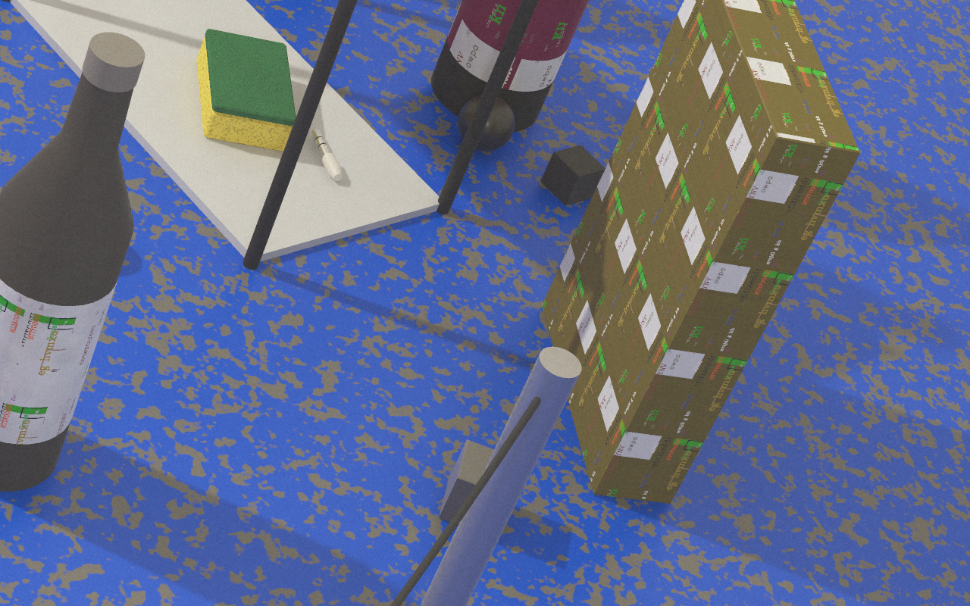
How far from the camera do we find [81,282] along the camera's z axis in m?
1.445

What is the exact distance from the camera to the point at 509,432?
120.6 cm

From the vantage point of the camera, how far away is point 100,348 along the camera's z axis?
166.4cm

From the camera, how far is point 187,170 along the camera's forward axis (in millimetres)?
1820

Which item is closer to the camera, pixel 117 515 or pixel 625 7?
pixel 117 515

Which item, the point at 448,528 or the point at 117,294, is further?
the point at 117,294

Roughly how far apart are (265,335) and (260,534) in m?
0.184

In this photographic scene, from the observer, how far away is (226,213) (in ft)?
5.901

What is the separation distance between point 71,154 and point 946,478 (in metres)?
0.738

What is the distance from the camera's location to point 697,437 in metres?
1.697

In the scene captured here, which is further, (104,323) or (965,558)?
(965,558)

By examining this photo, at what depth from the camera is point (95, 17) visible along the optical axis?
191.9cm

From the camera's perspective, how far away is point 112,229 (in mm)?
1439

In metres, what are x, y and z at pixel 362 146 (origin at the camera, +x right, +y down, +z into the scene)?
(-0.089, -0.114, 1.910)

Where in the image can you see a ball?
[494,126]

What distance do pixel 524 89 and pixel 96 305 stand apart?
585 millimetres

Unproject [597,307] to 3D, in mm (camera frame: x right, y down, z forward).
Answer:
(75, 3, 1754)

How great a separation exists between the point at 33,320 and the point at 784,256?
1.505 ft

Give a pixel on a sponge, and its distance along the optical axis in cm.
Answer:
(245,90), 186.1 cm
